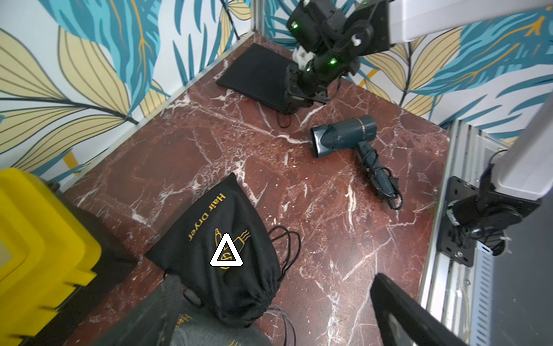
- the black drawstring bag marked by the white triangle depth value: 332 millimetres.
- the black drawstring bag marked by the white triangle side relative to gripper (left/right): Left.
